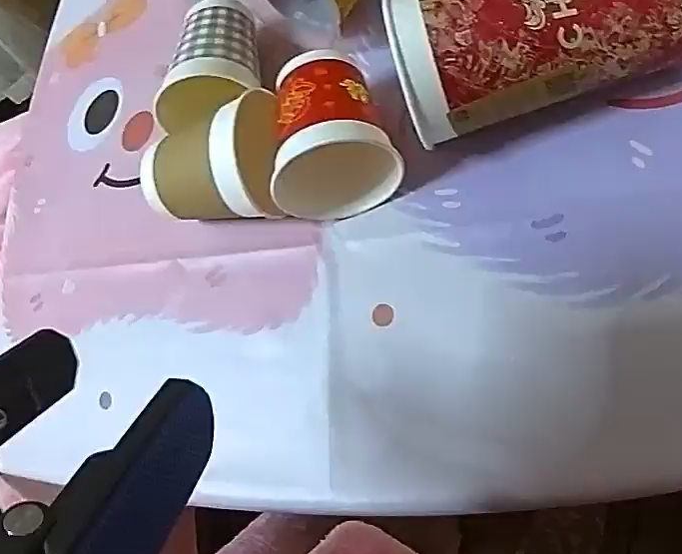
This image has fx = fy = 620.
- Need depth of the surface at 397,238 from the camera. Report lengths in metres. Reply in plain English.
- About 0.362 m.
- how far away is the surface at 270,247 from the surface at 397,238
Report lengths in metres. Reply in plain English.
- It's about 0.087 m.
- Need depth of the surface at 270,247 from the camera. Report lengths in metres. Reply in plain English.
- It's roughly 0.396 m from the lens.
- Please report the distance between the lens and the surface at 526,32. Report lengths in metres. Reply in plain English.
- I'd say 0.277 m.
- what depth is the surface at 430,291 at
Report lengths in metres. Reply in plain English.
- I'd estimate 0.346 m.
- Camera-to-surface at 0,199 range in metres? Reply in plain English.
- Looks like 0.750 m.
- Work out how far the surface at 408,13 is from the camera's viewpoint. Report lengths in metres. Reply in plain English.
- The camera is 0.292 m from the surface at 408,13.
